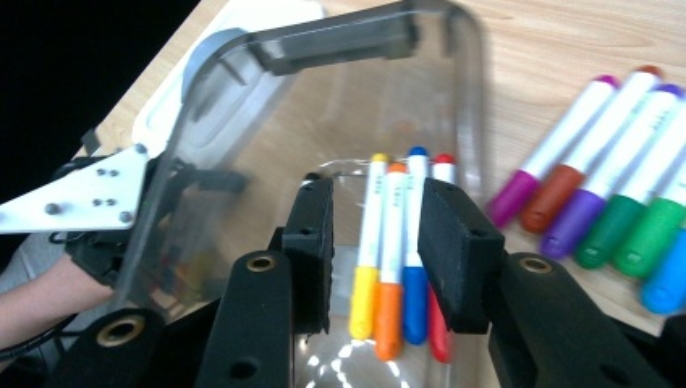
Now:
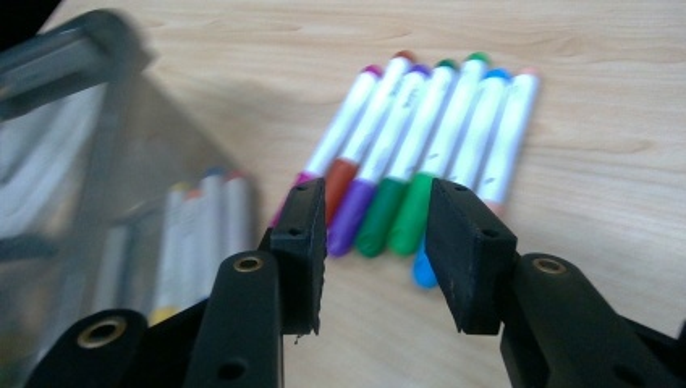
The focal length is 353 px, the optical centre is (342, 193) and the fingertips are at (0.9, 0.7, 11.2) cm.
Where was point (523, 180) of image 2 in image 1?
out of view
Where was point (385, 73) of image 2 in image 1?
[624, 86]
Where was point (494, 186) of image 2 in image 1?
out of view
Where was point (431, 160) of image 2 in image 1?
[680, 189]
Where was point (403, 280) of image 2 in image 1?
[619, 298]
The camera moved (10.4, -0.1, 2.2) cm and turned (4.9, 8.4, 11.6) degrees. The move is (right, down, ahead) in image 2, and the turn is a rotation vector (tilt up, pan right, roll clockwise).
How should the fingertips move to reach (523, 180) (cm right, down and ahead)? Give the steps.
In image 1: out of view, so can't triangulate
Depth ≈ 19.1 cm
Right of the camera = (x - centre x) * depth / focal length = (523 - 342) * 19.1 / 353 = 9.8 cm
Down from the camera = (y - centre y) * depth / focal length = (180 - 193) * 19.1 / 353 = -0.7 cm
Offset = (right, down, depth) - fingertips = (9.8, -0.7, 19.1) - (0.9, 0.7, 11.2) = (8.9, -1.4, 7.9) cm
If I closed now, would that point be between the fingertips? no
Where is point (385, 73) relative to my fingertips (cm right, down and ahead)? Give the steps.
In image 1: (624, 86)
Lens distortion: small
With the camera's turn undone = (624, 86) rotated by (-4.9, -8.4, -11.6) degrees = (522, 83)
Shift in x = 522 - 385 = 137 px
Pixels from centre = 522 - 342 = 180 px
Depth = (focal length * move right - pixels from centre * move ahead) / shift = (353 * 10.4 - 180 * 2.2) / 137 = (3671.2 - 396) / 137 = 3275.2 / 137 = 23.9 cm
Right of the camera = (x - centre x) * depth / focal length = (385 - 342) * 23.9 / 353 = 2.9 cm
Down from the camera = (y - centre y) * depth / focal length = (73 - 193) * 23.9 / 353 = -8.1 cm
Offset = (right, down, depth) - fingertips = (2.9, -8.1, 23.9) - (0.9, 0.7, 11.2) = (2.0, -8.8, 12.7) cm
If I closed now, would that point be between the fingertips? no
